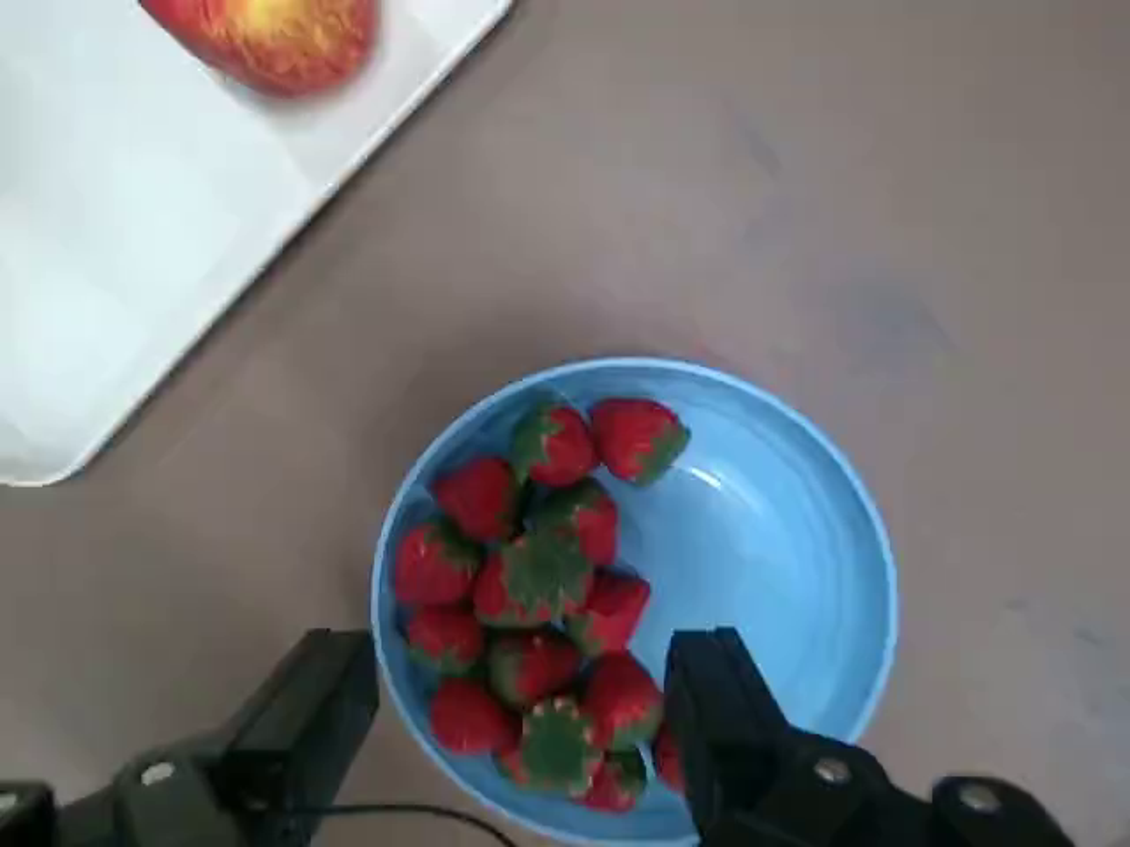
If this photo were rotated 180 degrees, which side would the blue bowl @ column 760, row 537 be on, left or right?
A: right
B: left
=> B
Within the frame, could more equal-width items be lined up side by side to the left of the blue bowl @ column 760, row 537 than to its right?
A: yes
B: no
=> A
